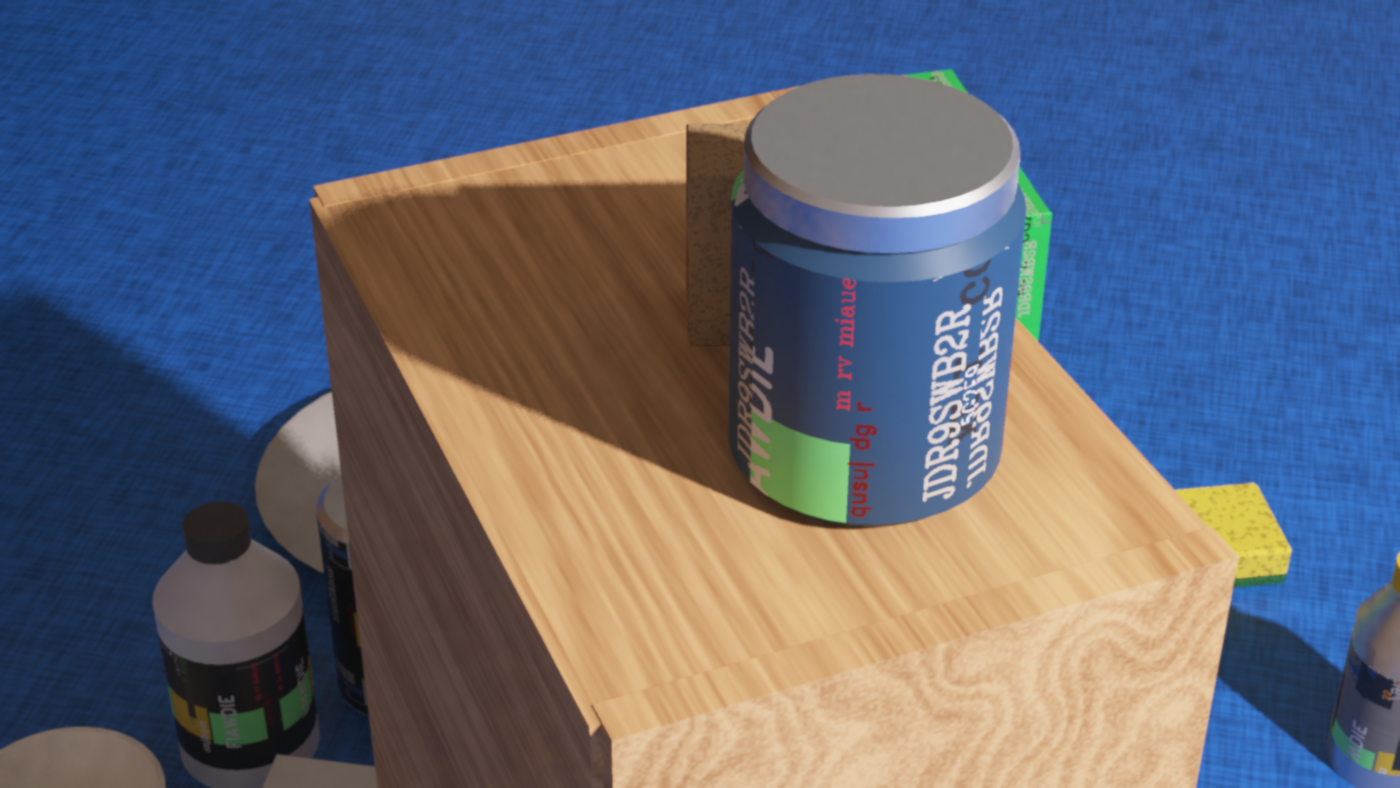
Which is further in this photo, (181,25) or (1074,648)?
(181,25)

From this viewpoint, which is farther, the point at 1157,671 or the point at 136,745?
the point at 136,745

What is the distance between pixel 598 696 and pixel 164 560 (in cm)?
70.5

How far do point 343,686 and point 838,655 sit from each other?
23.18 inches

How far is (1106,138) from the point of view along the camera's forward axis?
1633 mm

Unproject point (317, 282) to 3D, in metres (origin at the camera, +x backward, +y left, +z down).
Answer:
(-1.485, 0.245, -0.072)

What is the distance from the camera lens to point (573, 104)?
1670 millimetres

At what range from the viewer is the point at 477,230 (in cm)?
79.6

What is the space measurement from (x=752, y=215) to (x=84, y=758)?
0.634m

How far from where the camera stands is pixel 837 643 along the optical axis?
629 mm

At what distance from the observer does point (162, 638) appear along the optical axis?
108.8cm

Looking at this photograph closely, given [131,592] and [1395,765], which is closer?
[1395,765]

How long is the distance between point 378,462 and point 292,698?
1.120 feet

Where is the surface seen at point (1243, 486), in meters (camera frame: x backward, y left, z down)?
(-1.280, -0.301, 0.051)

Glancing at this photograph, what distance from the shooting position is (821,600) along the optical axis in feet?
2.113

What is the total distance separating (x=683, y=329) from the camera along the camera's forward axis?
2.457 feet

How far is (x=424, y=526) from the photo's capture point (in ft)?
2.470
